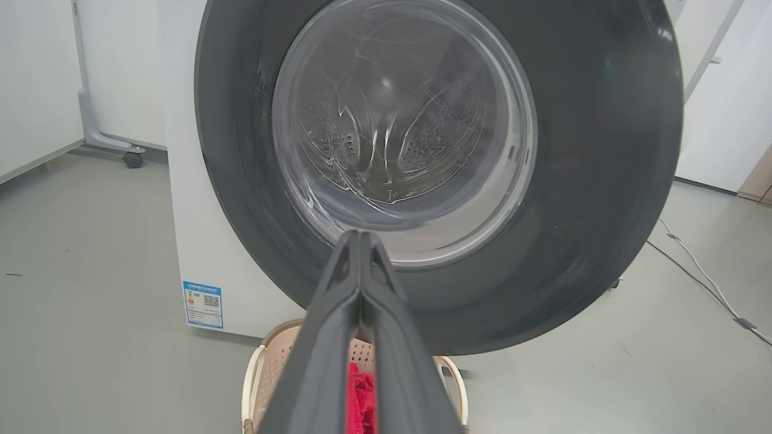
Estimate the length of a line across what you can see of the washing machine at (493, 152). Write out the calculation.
Physical span: about 51.5 cm
Edges: (169, 152), (677, 152)
Apparent span = 677 - 169 = 508 px
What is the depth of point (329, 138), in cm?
45.1
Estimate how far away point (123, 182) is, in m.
0.88
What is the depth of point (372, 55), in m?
0.40
